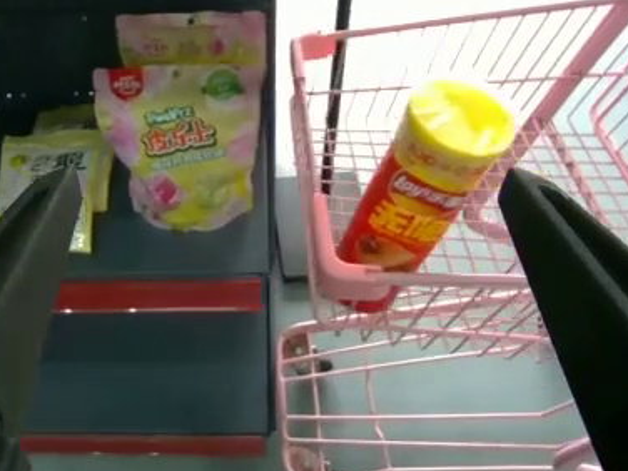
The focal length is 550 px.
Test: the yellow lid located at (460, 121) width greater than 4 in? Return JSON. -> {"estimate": false}
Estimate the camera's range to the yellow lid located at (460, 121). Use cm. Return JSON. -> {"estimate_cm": 32.9}
